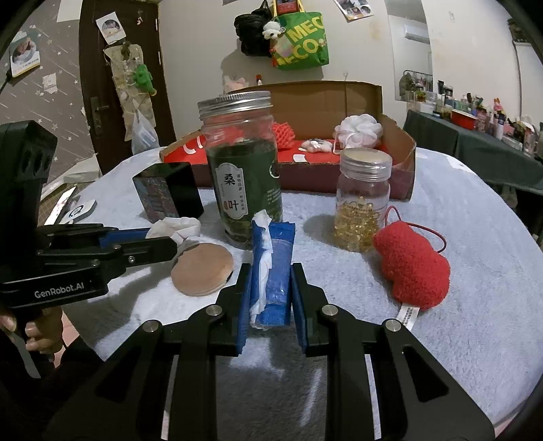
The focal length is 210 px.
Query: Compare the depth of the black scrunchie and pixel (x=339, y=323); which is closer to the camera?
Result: black scrunchie not visible
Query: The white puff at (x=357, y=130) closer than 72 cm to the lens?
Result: yep
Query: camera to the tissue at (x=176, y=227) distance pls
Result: 15.7 cm
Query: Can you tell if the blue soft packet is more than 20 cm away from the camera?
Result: nope
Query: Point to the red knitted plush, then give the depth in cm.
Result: (x=413, y=265), 10.7 cm
